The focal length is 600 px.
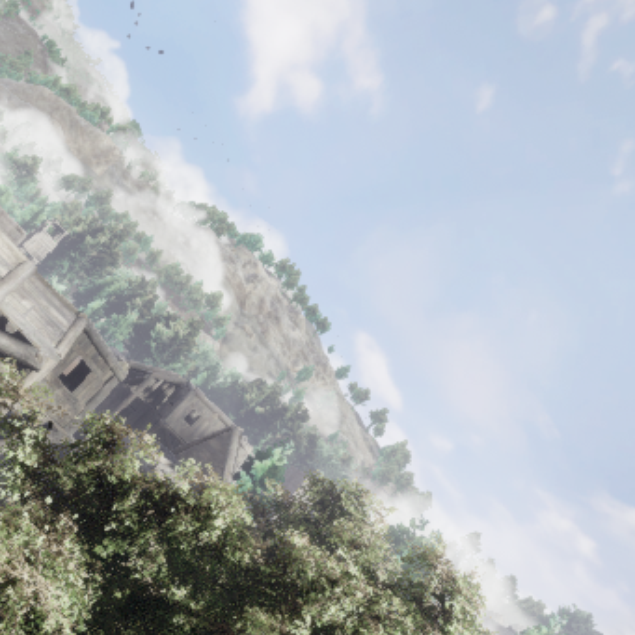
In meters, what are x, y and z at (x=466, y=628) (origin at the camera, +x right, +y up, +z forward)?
(2.29, -4.95, 10.26)

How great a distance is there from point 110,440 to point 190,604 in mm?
2733

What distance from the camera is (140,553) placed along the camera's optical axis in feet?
31.6

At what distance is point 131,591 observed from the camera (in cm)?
905

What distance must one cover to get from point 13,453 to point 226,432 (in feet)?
66.4

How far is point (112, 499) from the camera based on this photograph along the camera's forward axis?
10.1 metres

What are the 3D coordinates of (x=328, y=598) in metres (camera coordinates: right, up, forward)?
(0.08, -4.01, 8.92)

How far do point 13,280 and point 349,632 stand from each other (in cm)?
1349

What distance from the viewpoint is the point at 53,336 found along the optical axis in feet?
56.6

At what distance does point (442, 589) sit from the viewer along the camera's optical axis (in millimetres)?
11046

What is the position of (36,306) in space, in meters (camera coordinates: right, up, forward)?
(-8.74, 0.36, 17.46)

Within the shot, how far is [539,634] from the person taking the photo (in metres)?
43.9

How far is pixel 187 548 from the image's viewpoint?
10.1 m

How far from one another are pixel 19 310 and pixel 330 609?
40.9 feet

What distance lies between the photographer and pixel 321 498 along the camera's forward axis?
62.6 ft

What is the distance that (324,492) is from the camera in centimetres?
1853
